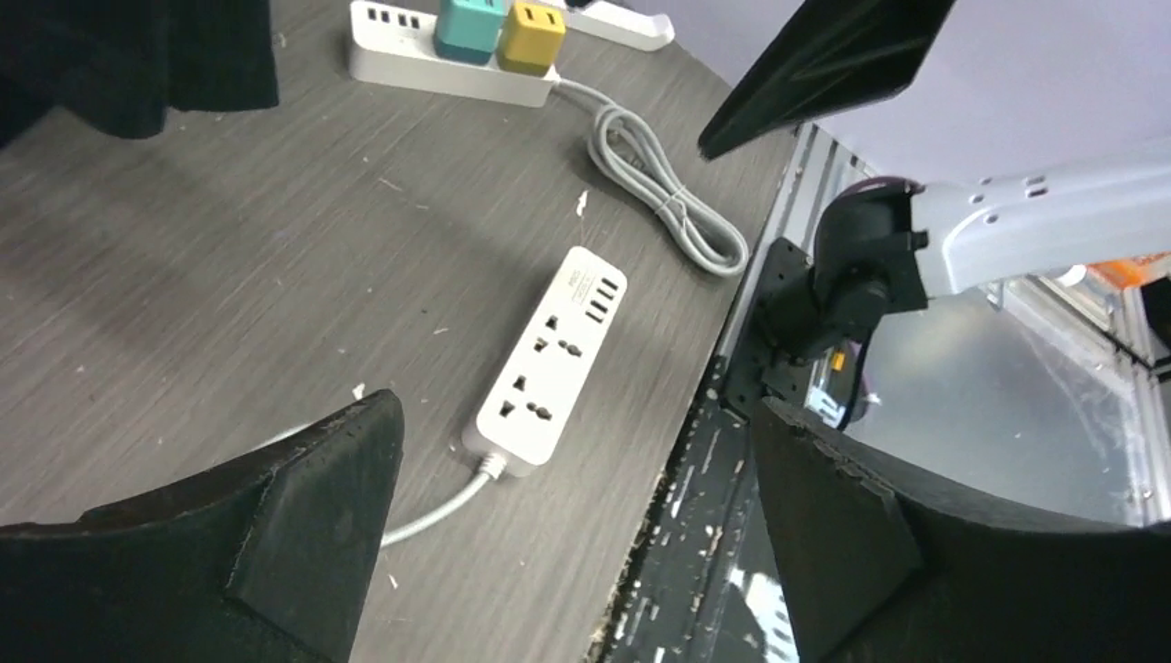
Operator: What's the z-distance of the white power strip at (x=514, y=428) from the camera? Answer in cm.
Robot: 34.2 centimeters
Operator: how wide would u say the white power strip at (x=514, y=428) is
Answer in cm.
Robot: 4.8 centimeters
